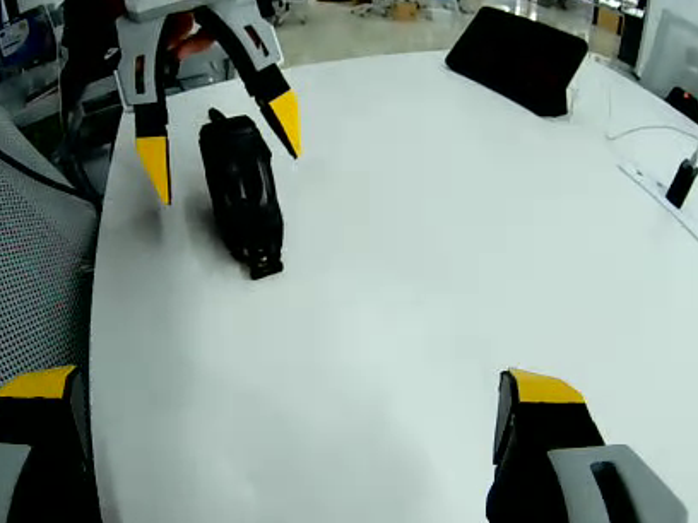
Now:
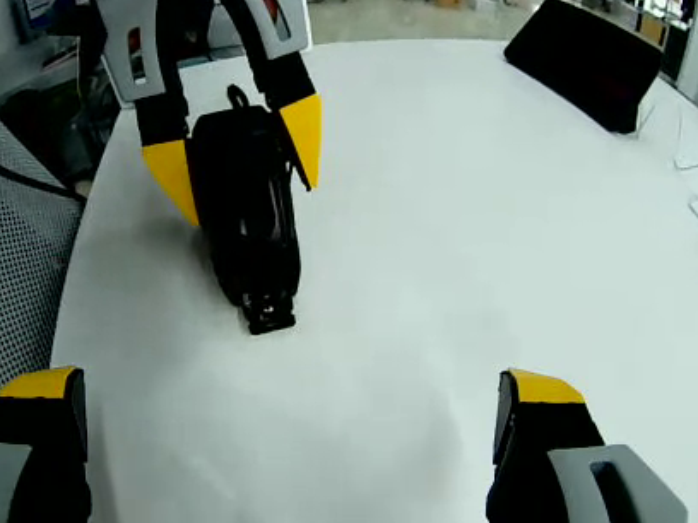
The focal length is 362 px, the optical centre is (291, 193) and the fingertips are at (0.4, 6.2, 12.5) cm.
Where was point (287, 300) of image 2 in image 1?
[276, 252]
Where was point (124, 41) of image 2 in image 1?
[132, 64]
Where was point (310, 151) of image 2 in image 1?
[293, 130]
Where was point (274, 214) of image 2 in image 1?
[262, 184]
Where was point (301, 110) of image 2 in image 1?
[283, 101]
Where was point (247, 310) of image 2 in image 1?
[247, 259]
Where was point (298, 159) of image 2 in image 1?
[285, 135]
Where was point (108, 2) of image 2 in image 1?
[127, 35]
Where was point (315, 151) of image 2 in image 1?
[296, 131]
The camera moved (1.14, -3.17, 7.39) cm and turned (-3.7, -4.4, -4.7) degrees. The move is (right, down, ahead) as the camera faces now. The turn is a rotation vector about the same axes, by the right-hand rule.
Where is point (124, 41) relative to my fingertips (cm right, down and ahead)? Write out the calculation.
Same point in image 1: (132, 64)
Lens distortion: too large to triangulate
Estimated depth: about 14.5 cm
Right of the camera: about -7.8 cm
Down from the camera: about -7.1 cm
From the fingertips = (right, down, depth) - fingertips = (-7.8, -7.1, 14.5) - (0.4, 6.2, 12.5) = (-8.2, -13.3, 2.0) cm
Between the fingers? no
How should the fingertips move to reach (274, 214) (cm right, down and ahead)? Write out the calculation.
Same point in image 1: (262, 184)
Lens distortion: small
Corrected for the turn = (262, 184) rotated by (3.7, 4.4, 4.7) degrees = (292, 159)
Shift in y = 159 - 214 = -55 px
Pixels from centre = 159 - 193 = -34 px
Depth = (focal length * move down - pixels from centre * move ahead) / shift = (362 * (-3.17) - (-34) * 7.39) / (-55) = (-1147.54 - (-251.26)) / (-55) = -896.28 / (-55) = 16.3 cm
Right of the camera = (x - centre x) * depth / focal length = (274 - 291) * 16.3 / 362 = -0.8 cm
Down from the camera = (y - centre y) * depth / focal length = (214 - 193) * 16.3 / 362 = 0.9 cm
From the fingertips = (right, down, depth) - fingertips = (-0.8, 0.9, 16.3) - (0.4, 6.2, 12.5) = (-1.2, -5.3, 3.8) cm
Between the fingers? no
